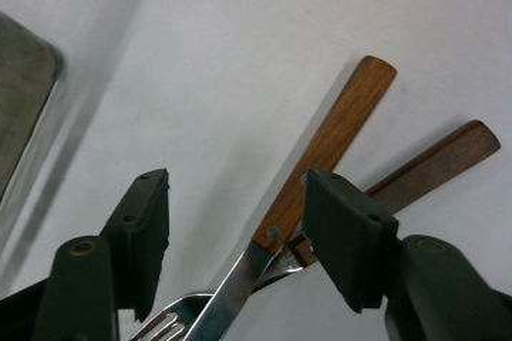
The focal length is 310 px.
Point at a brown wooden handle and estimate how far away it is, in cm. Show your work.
Position in the image: (374, 74)
Edge pixels: (260, 246), (383, 61)
Apparent size = √((383 - 260)² + (246 - 61)²) = 222 px
Real size ≈ 9.7 cm
Distance = focal length × real size / apparent size = 310 × 9.7 / 222 = 13.5 cm
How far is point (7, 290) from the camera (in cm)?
16.3
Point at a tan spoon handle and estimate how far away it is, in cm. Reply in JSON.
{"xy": [470, 144], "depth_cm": 13.0}
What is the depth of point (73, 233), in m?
0.159
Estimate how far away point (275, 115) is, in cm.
14.7
